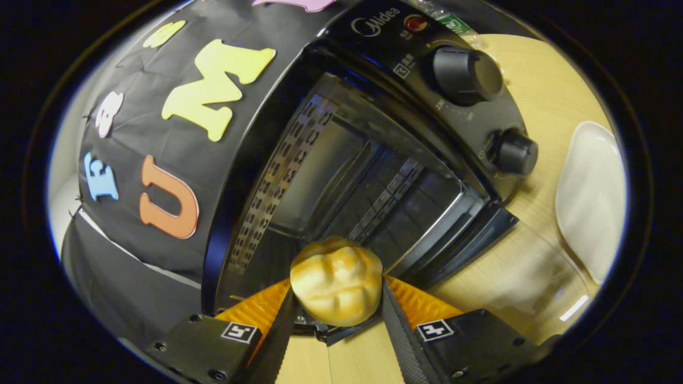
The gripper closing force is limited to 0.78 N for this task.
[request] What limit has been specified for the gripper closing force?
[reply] 0.78 N
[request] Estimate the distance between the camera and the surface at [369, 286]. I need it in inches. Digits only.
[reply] 4
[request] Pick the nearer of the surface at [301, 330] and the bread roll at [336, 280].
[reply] bread roll at [336, 280]
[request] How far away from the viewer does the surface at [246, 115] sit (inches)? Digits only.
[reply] 18
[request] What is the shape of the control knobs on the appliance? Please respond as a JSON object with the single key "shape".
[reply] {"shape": "cylindrical"}
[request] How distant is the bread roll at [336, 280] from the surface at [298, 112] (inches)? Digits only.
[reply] 4
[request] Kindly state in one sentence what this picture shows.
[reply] The picture shows a gripper holding a bread roll before an open black toaster oven.
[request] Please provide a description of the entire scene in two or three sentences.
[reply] A two-fingered gripper holds a golden-brown bread roll in front of a black toaster oven whose door is open. Colourful letters are set against a dark covering on the left, while a white dish rests on a light wooden surface on the right. The wide-angle view is curved and surrounded by a dark border.
